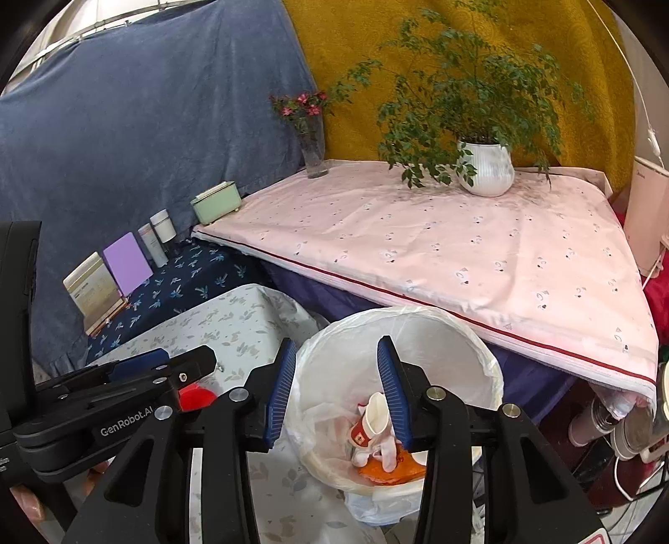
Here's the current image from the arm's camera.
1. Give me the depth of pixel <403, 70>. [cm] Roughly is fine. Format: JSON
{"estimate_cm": 64}
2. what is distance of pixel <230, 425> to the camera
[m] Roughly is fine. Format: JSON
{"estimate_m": 0.06}
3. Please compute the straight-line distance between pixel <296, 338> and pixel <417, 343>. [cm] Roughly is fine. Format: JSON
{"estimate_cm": 32}
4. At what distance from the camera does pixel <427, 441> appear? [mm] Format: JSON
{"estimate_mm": 64}
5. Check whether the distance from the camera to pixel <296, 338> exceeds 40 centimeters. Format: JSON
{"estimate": true}
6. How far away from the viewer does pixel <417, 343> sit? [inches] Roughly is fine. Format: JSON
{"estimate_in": 14}
